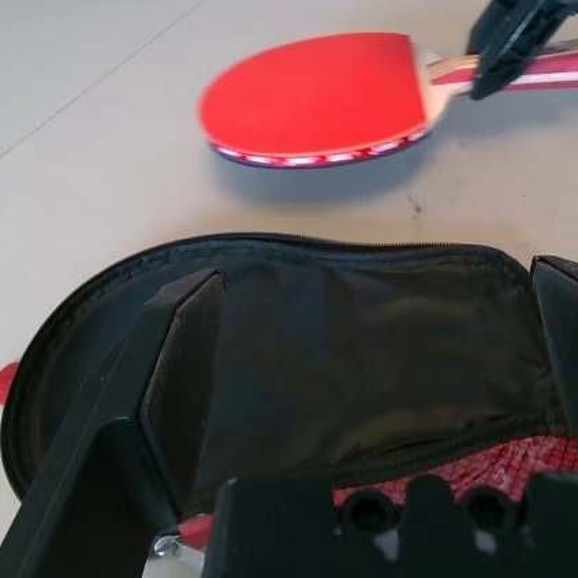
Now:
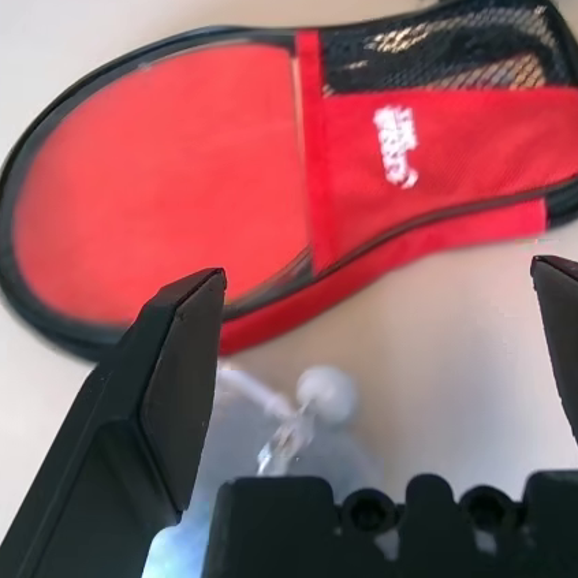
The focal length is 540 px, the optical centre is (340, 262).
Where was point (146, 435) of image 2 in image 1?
on the gripper
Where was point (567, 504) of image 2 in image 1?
on the gripper
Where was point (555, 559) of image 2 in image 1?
on the gripper
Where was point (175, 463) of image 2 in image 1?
on the gripper
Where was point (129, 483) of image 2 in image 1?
on the gripper
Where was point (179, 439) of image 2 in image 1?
on the gripper
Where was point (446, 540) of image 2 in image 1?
on the gripper
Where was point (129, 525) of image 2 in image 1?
on the gripper
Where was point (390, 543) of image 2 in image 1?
on the gripper
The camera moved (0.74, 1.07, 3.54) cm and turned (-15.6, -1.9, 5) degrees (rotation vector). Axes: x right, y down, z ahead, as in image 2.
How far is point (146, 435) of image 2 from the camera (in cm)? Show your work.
Same point in image 1: it moves with the camera, so can't triangulate
Depth by eye ≈ 7.8 cm
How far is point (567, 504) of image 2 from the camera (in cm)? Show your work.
Same point in image 1: it moves with the camera, so can't triangulate
Depth by eye ≈ 5.9 cm
